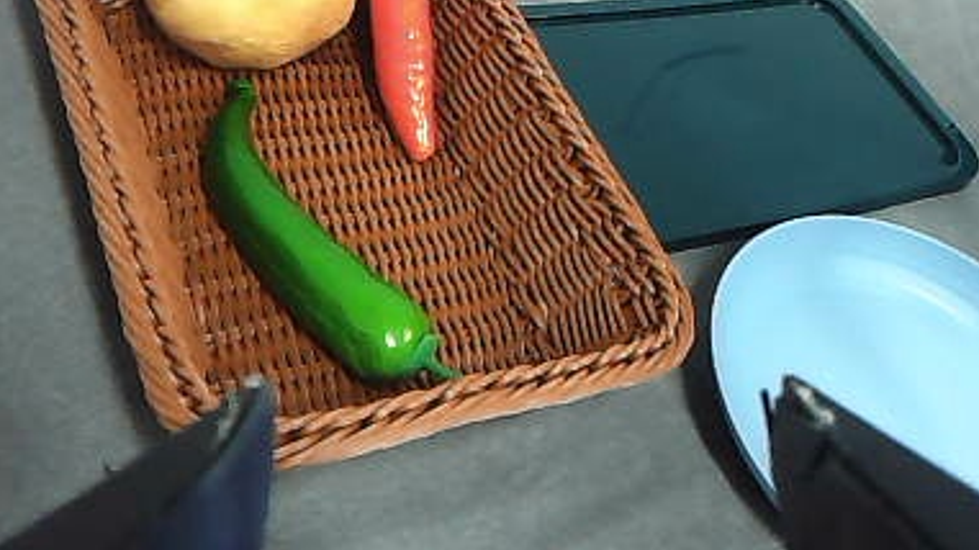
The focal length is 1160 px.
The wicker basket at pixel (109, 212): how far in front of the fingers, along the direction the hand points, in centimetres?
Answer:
Roughly 23.4 cm.
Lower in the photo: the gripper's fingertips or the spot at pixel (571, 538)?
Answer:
In the photo, the spot at pixel (571, 538) appears lower than the gripper's fingertips.
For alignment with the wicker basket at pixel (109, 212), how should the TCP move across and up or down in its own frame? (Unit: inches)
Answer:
In gripper coordinates, pointing the fingers straight at the wicker basket at pixel (109, 212) calls for a shift of 5.3 in to the left and 2.7 in down.
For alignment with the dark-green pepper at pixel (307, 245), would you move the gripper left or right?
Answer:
Easy: left.
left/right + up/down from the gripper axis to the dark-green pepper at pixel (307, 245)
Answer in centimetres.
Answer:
Move the gripper 7.8 cm to the left and 9.4 cm down.
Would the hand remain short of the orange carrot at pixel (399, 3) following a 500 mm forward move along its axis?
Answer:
No
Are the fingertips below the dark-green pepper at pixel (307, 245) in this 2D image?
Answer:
Yes.
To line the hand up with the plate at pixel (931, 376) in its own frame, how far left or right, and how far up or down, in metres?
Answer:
To center the plate at pixel (931, 376) on the tool axis, the gripper moves 0.183 m to the right and 0.194 m down.
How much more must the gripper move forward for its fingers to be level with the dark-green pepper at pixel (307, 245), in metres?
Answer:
0.266 m in the pointing direction.
